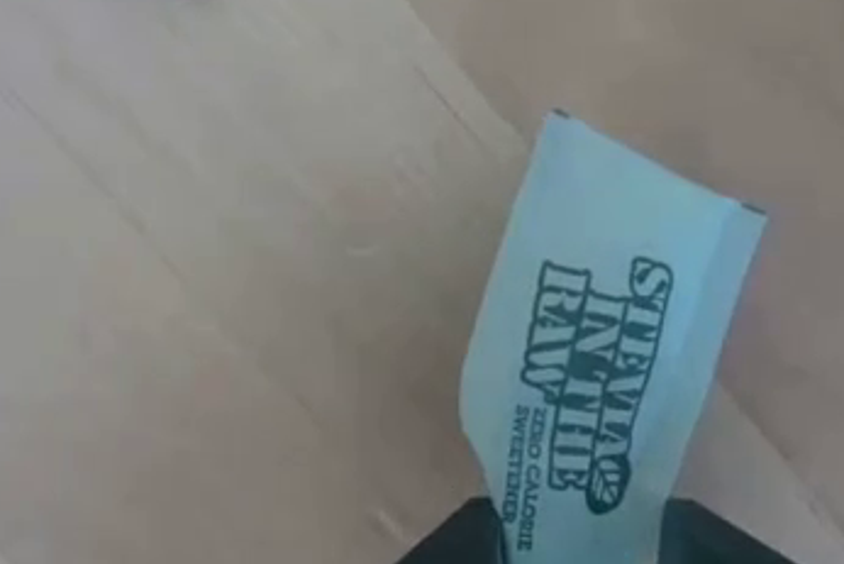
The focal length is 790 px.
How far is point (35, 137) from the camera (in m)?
0.103
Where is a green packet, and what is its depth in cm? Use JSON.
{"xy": [630, 245], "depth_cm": 9.0}
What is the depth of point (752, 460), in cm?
11.4
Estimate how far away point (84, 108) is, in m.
0.103
